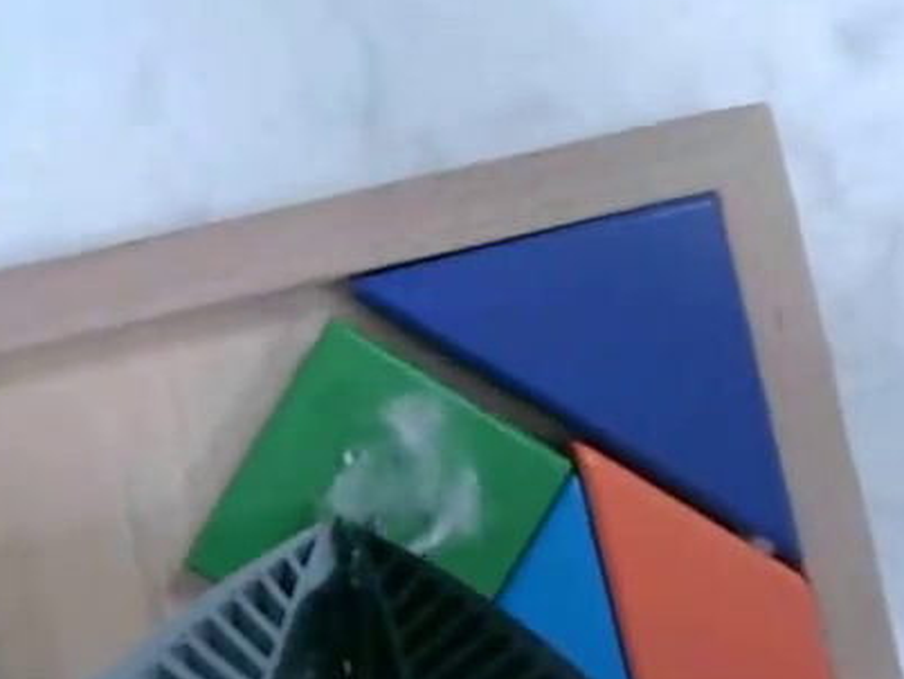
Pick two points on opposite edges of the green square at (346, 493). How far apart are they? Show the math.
Physical span ≈ 3.3 cm
Endpoints: (257, 439), (499, 586)
Span in pixels = √((499 - 257)² + (586 - 439)²) = 283 px
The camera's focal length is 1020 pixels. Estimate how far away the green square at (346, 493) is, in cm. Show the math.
Distance = focal length × physical span / span in pixels = 1020 × 3.3 / 283 = 11.9 cm
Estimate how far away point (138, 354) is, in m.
0.117
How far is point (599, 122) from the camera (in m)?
0.123
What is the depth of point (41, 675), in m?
0.119
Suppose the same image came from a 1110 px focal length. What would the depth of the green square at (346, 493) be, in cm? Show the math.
Distance = focal length × physical span / span in pixels = 1110 × 3.3 / 283 = 12.9 cm
